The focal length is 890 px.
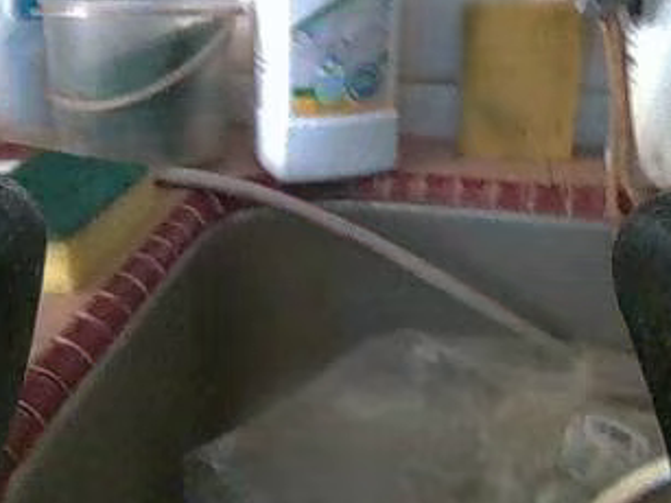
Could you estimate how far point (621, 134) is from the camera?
48.2cm

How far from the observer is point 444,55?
0.54 metres

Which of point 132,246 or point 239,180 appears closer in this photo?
point 132,246

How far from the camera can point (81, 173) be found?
1.385 ft

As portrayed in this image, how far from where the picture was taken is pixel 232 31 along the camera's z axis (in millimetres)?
467

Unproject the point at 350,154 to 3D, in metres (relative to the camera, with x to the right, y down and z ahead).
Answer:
(0.007, -0.053, 0.480)

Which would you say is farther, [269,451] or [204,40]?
[204,40]

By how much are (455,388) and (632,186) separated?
144mm

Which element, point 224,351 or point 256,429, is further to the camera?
point 224,351

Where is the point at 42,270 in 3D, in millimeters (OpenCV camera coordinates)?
(-33, 2, 99)

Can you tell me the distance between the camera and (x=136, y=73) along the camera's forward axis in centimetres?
45.5

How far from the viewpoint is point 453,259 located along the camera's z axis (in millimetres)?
491

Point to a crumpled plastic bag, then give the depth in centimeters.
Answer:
[429,473], 43.0 centimeters

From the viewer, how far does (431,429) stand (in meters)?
0.43

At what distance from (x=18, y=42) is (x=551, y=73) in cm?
31.1

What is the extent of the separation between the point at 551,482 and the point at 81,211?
0.25m

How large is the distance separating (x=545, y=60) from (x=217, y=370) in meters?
0.24

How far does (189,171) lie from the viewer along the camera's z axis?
46.8 cm
